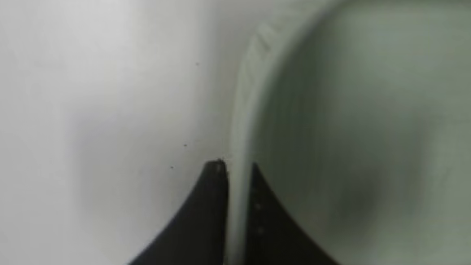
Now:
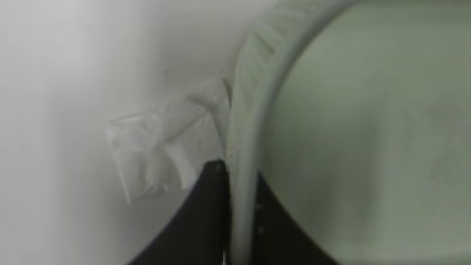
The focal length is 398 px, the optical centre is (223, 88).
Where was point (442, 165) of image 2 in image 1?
out of view
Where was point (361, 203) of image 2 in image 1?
out of view
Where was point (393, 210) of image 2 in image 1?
out of view
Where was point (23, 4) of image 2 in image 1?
[11, 176]
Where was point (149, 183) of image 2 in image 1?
out of view
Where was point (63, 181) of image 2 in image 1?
out of view
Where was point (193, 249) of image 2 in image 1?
on the gripper
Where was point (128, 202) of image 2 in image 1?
out of view
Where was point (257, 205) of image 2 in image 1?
on the gripper
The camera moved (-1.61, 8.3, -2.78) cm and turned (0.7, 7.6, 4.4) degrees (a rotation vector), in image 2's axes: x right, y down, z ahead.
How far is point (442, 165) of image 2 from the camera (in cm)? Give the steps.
Match in image 1: out of view, so can't triangulate
Depth ~ 18.9 cm
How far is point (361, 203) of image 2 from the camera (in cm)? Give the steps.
Match in image 1: out of view, so can't triangulate
Depth ~ 18.6 cm
